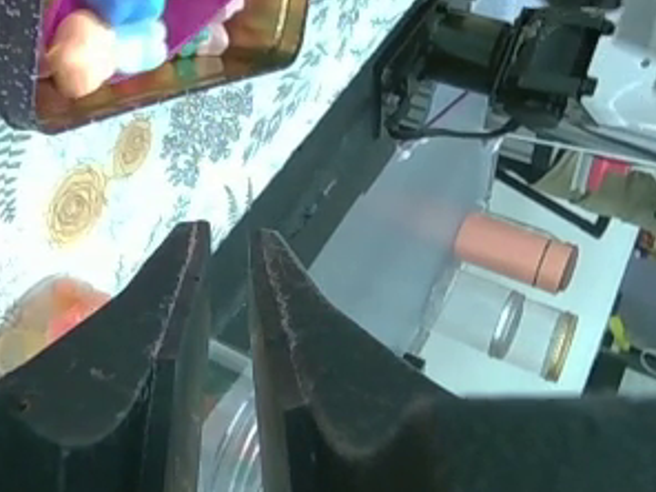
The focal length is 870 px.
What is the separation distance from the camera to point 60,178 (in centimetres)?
33.9

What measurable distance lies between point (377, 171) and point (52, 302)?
41.2 centimetres

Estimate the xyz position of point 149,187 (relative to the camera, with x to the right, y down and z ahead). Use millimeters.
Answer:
(-84, -28, 404)

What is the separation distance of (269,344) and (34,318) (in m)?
0.271

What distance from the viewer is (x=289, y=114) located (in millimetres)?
522

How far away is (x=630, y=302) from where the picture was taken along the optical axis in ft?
10.471

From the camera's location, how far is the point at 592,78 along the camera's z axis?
2.105 feet

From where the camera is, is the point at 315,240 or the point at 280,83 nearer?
the point at 280,83

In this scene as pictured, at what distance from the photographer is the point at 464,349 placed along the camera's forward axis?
3.662 ft

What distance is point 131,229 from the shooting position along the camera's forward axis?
0.402m

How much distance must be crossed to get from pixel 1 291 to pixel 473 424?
0.324 metres

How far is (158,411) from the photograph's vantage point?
0.262ft

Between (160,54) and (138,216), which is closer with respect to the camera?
(160,54)

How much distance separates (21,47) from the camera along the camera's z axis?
22.2 centimetres

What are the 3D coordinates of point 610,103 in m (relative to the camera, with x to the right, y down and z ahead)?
(0.202, -0.104, 0.641)

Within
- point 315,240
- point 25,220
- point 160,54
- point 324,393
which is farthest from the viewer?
point 315,240

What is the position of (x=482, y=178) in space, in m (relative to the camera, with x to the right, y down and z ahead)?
(0.195, -0.088, 1.135)

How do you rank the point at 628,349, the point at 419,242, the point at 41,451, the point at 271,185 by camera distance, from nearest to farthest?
the point at 41,451 → the point at 271,185 → the point at 419,242 → the point at 628,349

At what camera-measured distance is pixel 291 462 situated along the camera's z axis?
71 mm

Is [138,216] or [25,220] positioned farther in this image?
[138,216]

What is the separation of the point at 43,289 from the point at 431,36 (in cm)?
43.4

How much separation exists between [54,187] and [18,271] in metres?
0.036

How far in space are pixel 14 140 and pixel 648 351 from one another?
3.227m
